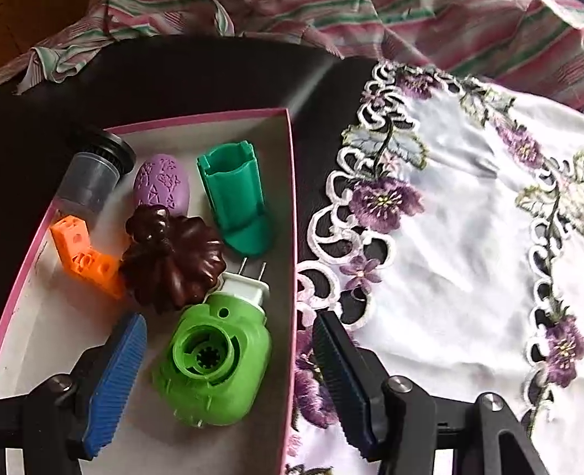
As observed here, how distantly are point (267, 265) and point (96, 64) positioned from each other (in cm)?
50.0

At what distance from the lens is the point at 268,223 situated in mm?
232

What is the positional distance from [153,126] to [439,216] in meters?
0.253

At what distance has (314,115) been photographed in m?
0.320

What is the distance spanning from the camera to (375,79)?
1.155ft

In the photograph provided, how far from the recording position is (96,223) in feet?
0.800

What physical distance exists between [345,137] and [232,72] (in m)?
0.192

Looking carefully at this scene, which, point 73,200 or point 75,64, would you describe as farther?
point 75,64

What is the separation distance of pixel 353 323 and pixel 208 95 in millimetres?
296

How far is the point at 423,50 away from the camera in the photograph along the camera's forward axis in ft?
1.666

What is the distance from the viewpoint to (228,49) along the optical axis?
426mm

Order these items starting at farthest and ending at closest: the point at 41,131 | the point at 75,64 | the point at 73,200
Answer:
the point at 75,64 → the point at 41,131 → the point at 73,200

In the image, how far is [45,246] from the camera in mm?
213

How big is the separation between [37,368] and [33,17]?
1.127 metres

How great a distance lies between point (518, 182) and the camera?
269 millimetres

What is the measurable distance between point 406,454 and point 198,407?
0.112 metres

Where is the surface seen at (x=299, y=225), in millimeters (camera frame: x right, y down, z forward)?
(6, -8, 239)

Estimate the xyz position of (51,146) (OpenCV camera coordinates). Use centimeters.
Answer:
(-29.0, -11.2, 32.7)

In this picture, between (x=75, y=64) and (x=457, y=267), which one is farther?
(x=75, y=64)

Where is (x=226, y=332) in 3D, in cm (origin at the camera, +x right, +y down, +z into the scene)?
(-3.0, 4.5, 15.5)

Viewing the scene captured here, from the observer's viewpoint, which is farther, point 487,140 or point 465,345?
point 487,140

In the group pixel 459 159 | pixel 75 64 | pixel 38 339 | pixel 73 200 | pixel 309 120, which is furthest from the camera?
pixel 75 64

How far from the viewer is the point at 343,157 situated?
277 mm
